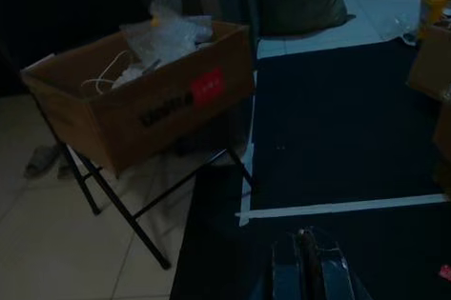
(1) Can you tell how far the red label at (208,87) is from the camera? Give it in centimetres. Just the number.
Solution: 90.3
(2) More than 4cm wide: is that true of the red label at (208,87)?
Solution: yes
